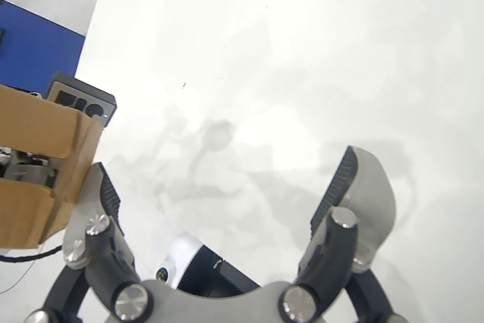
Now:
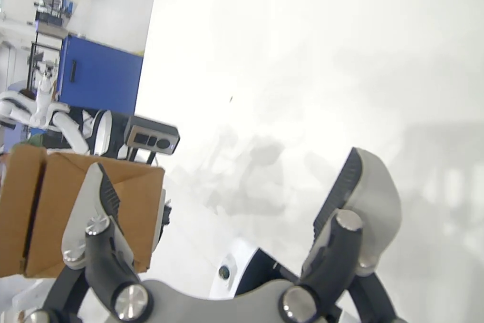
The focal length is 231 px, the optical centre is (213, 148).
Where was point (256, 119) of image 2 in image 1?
[210, 103]
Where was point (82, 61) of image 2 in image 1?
[11, 31]
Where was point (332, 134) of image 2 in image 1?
[288, 121]
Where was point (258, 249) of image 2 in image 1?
[203, 246]
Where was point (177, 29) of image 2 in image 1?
[129, 2]
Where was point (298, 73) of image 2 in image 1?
[257, 56]
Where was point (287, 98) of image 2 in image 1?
[244, 82]
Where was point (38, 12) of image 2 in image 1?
out of view
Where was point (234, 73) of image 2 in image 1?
[188, 53]
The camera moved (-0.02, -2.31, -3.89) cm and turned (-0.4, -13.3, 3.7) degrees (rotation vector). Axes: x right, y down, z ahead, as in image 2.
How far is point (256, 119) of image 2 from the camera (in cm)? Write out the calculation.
Same point in image 1: (210, 103)
Lens distortion: small
Corrected for the turn = (210, 103) rotated by (0.4, 13.3, -3.7) degrees = (261, 99)
Disparity in y = 99 − 119 = -20 px
Pixels from centre = 99 − 148 = -49 px
Depth = (focal length × move down − pixels from centre × move ahead) ÷ disparity = (231 × (-2.31) − (-49) × (-3.89)) ÷ (-20) = (-533.61 − 190.61) ÷ (-20) = -724.22 ÷ (-20) = 36.2 cm
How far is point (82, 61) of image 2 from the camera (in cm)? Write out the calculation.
Same point in image 1: (11, 31)
Lens distortion: too large to triangulate
Depth by eye ≈ 133.2 cm
